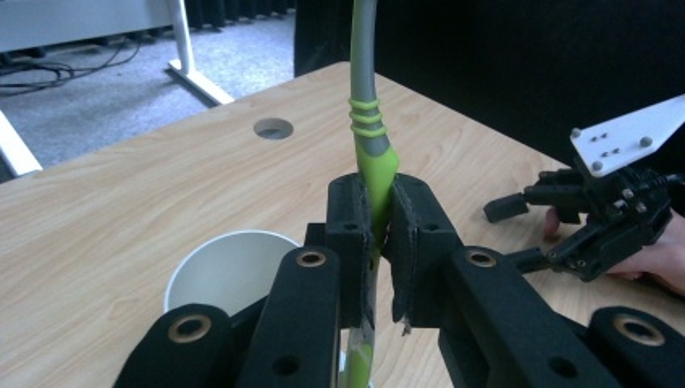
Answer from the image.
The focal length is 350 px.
the toothbrush seen at 370,138 or the white paper cup seen at 228,270 nearer to camera
Tell me briefly.
The toothbrush is closest.

Looking at this photo, is pixel 288,277 farther from the camera than pixel 86,227? Reply YES or NO.
NO.

In terms of depth, which comes first from the camera: pixel 217,243 or pixel 277,193? Tell me briefly.
That would be pixel 217,243.

camera distance: pixel 540,354 less than pixel 105,96? Reply YES or NO.
YES.

Please report the distance between the lens and pixel 104,126. Measure in centimeters. Tell me briefly.
Around 130.8 cm.

How far do you reckon the white paper cup seen at 228,270 is from the toothbrush seen at 370,138, in centimeters? Tell me briefly.
The distance is about 14.9 cm.

